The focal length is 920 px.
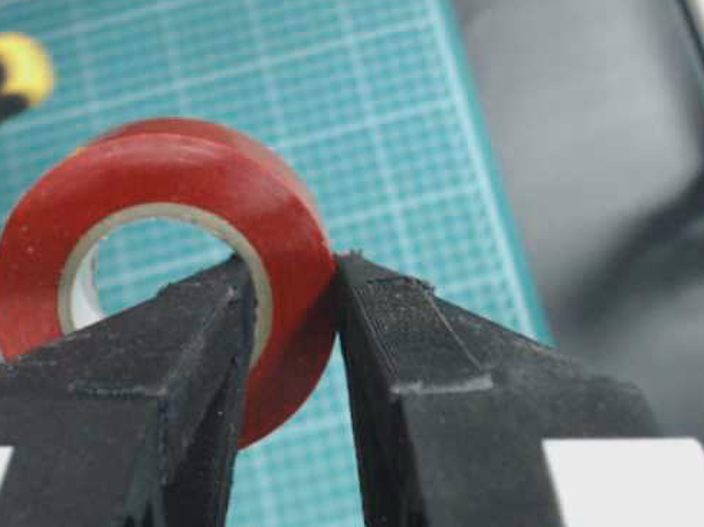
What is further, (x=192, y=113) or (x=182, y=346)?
(x=192, y=113)

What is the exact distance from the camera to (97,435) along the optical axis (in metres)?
0.088

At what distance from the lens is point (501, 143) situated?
1.677ft

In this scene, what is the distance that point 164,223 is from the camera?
505 mm

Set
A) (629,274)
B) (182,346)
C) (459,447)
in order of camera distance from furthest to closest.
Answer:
(629,274) > (182,346) > (459,447)

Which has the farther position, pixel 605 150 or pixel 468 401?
pixel 605 150

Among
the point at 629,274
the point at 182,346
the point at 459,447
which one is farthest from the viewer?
the point at 629,274

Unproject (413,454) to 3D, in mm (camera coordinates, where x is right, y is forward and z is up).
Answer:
(6, 85, -18)

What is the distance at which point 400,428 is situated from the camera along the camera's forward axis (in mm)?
93

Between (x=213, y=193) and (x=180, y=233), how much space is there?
36.3 cm

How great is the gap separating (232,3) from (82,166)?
0.413 m

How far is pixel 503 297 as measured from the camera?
1.605 feet

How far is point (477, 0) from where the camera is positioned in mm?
529

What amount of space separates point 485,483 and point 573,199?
44.2 centimetres

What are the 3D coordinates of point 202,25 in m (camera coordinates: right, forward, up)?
(-0.088, 0.531, 0.140)

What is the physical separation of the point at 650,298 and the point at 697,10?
0.561ft

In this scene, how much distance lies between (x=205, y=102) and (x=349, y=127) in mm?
84

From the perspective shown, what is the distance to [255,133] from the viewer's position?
515 mm

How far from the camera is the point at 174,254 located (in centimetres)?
50.1

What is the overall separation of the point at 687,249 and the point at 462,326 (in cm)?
41.6

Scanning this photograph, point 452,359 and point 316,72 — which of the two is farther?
point 316,72

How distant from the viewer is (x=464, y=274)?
493 millimetres

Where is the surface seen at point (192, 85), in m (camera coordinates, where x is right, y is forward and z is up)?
(-0.092, 0.522, 0.103)
